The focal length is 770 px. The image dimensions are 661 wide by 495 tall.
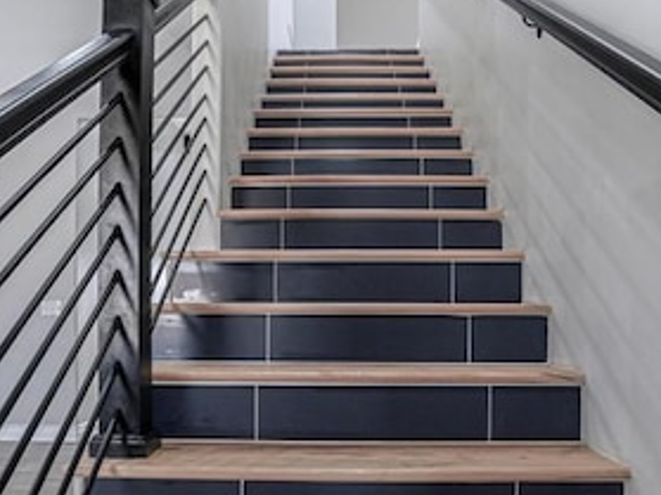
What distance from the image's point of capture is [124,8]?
166 cm

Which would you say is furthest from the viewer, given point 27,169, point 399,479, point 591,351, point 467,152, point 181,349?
point 27,169

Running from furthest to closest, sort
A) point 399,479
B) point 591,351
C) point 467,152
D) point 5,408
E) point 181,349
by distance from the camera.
1. point 467,152
2. point 181,349
3. point 591,351
4. point 399,479
5. point 5,408

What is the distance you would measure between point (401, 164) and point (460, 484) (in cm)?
196

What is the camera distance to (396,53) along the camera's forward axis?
5.51 metres

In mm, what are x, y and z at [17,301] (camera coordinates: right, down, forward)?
(-2411, 434, 5914)

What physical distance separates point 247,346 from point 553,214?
90 cm

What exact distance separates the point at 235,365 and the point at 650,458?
3.46 ft

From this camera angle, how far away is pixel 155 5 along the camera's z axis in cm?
181

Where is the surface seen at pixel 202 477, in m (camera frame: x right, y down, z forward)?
(-0.25, 0.45, 1.46)

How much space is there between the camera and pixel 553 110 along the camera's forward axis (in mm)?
2070

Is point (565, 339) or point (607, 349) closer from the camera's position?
point (607, 349)

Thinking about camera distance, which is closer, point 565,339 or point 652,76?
point 652,76

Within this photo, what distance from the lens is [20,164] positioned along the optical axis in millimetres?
6122

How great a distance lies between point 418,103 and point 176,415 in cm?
276

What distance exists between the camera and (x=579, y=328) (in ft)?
6.00

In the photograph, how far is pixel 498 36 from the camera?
275 centimetres

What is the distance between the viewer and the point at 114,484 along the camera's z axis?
4.84 ft

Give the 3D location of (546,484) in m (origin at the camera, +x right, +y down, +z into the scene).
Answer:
(0.43, 0.47, 1.48)

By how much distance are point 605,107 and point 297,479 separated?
102 centimetres

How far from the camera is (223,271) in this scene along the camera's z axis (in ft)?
7.72

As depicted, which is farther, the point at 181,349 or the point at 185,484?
the point at 181,349

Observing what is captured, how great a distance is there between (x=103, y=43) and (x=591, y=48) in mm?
895
